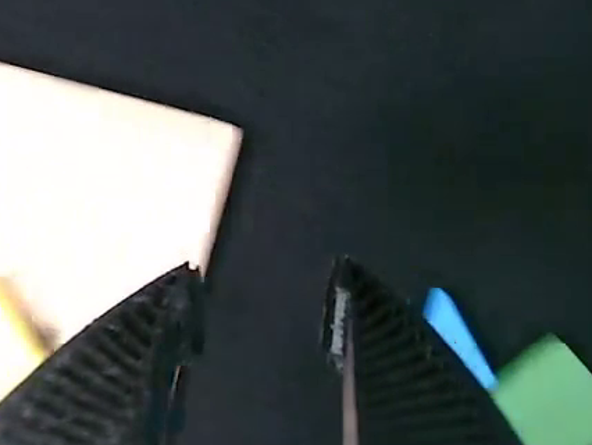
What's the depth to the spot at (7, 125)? It's 18.2 centimetres away.
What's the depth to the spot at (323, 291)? It's 20.1 centimetres away.
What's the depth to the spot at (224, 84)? It's 18.6 centimetres away.
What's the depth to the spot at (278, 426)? It's 21.0 centimetres away.
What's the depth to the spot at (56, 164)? It's 18.5 centimetres away.
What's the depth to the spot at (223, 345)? It's 20.3 centimetres away.
